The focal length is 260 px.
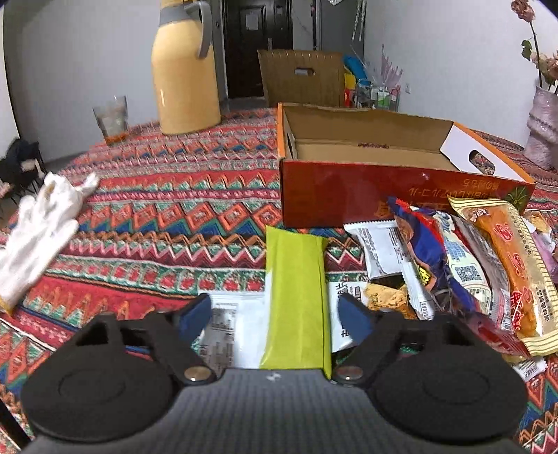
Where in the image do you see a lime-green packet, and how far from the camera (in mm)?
[296, 300], 154 mm

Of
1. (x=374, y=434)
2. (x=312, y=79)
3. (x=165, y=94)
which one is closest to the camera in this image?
(x=374, y=434)

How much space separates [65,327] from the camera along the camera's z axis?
15.7 centimetres

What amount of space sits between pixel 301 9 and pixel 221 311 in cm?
495.9

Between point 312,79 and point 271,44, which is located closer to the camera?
point 312,79

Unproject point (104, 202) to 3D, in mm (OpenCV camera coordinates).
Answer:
(-235, -42, 302)

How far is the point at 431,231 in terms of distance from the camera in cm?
15.0

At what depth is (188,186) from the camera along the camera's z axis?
32.0cm

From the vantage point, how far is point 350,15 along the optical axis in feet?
6.699

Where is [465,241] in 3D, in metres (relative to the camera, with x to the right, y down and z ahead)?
(0.131, 0.006, 0.145)

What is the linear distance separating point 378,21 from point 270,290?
2.791 meters

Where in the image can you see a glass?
(111,119)

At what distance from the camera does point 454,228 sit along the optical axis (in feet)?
0.508

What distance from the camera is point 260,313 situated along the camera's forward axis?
165mm

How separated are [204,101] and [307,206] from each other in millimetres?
395

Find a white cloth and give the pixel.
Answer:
[38, 231]

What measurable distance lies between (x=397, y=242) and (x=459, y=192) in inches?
3.60

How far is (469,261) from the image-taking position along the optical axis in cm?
12.7

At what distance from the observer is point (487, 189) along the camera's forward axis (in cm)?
20.6

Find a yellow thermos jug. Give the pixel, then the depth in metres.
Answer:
[184, 73], 0.420 metres

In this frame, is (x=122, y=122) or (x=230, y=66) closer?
(x=122, y=122)
